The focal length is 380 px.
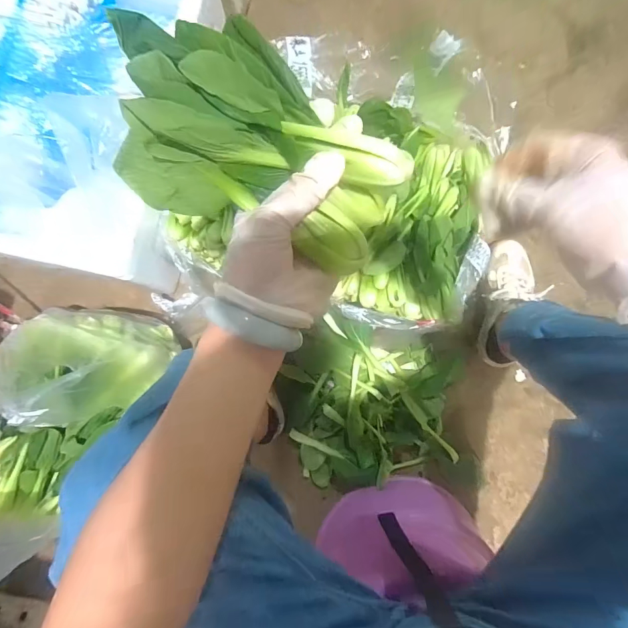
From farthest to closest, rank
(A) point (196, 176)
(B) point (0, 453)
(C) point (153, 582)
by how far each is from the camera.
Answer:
(B) point (0, 453)
(A) point (196, 176)
(C) point (153, 582)

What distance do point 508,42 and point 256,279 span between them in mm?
873

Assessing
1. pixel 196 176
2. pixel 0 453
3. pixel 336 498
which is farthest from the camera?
pixel 336 498

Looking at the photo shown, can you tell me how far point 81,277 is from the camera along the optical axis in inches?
29.60

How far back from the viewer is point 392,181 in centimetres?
22.6

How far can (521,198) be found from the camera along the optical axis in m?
0.250

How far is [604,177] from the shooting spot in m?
0.224

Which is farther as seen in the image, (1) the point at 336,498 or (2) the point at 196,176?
(1) the point at 336,498

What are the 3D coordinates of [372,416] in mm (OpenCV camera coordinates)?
(108, 191, 704)

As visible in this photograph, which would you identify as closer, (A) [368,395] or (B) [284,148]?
(B) [284,148]

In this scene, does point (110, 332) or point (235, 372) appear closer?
point (235, 372)

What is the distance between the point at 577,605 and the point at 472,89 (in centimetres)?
65.6

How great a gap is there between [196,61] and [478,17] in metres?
0.870

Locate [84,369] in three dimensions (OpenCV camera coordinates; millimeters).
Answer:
(-257, 62, 429)

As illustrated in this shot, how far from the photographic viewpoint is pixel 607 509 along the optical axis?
1.091 feet

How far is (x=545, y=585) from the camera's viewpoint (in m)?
0.356

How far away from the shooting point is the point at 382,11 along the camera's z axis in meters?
0.824

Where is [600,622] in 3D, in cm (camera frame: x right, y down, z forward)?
(23.9, 25.7, 31.7)

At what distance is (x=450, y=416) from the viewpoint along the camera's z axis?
2.359ft

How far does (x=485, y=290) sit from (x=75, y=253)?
2.276ft

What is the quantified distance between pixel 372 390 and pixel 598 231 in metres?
0.513

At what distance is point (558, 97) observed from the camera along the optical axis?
2.516ft

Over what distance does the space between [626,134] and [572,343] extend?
0.605m
